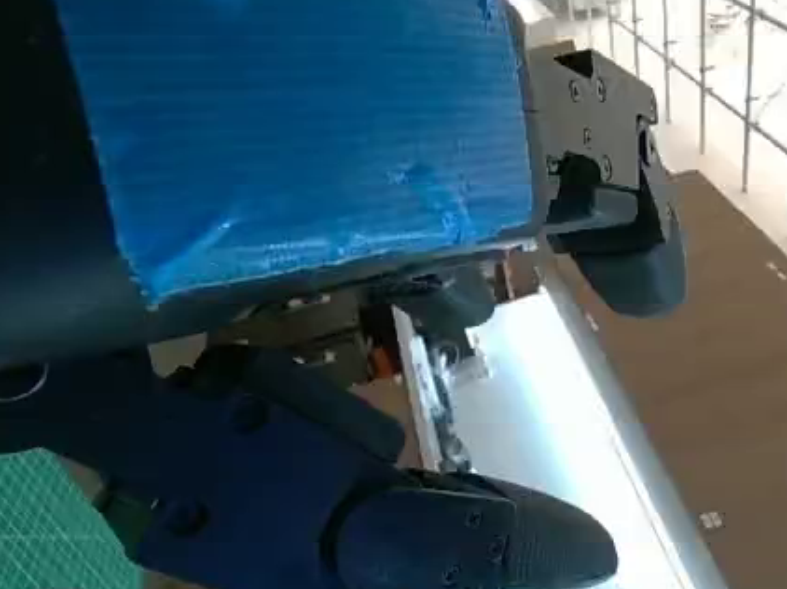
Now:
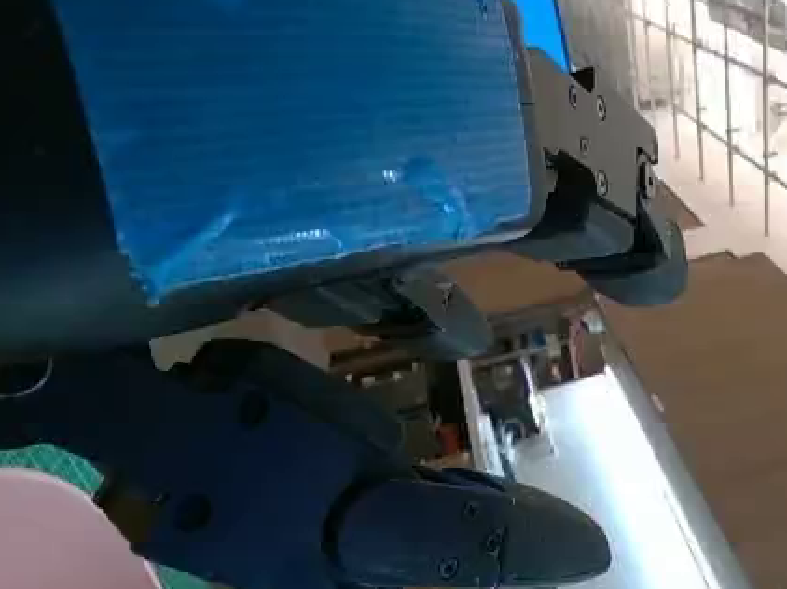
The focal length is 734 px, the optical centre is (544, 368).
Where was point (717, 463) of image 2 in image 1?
[650, 381]
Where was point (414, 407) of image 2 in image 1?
[344, 330]
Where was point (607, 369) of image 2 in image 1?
[541, 289]
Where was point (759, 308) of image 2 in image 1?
[694, 227]
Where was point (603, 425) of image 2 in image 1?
[538, 346]
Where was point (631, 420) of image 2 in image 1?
[566, 340]
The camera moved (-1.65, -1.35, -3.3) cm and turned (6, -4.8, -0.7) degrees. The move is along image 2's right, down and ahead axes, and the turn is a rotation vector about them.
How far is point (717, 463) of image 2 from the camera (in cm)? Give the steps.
In image 1: (650, 381)
Lens distortion: small
Without the rotation = (650, 381) rotated by (-6, 4.8, 0.7) degrees = (714, 461)
Disparity in x = 714 - 717 = -3 px, too small to triangulate
Estimated depth ≈ 268.3 cm
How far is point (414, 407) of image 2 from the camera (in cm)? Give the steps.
In image 1: (344, 330)
Lens distortion: small
Without the rotation = (344, 330) rotated by (-6, 4.8, 0.7) degrees = (409, 405)
Disparity in x = 409 - 414 = -5 px, too small to triangulate
Estimated depth ≈ 332.0 cm
